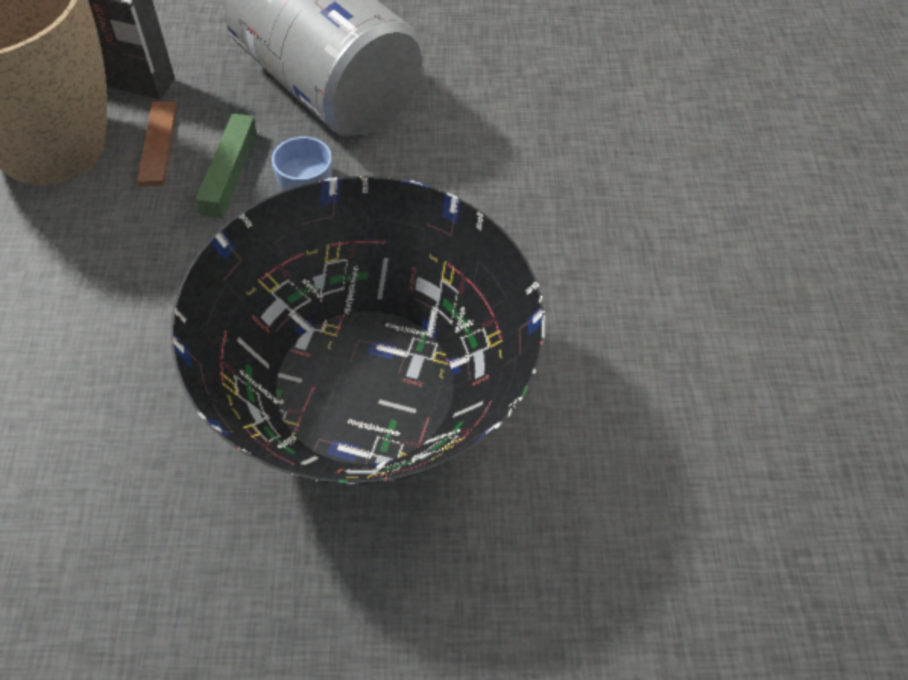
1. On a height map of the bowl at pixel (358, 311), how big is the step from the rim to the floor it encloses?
6.2cm
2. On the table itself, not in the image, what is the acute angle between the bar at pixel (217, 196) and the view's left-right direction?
81°
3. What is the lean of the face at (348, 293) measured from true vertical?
35°
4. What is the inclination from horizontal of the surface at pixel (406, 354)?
0°
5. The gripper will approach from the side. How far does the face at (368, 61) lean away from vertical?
0°
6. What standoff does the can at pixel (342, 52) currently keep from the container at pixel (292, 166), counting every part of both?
1.0cm
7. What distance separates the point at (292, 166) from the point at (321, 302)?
10.9cm
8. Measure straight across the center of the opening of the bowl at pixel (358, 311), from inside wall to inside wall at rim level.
16.1cm
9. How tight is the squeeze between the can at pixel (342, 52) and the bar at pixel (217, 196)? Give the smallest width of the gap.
2.6cm
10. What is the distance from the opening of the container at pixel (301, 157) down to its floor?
1.4cm
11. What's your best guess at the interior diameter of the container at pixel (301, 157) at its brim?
3.2cm
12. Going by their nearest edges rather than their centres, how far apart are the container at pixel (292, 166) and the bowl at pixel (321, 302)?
6.5cm
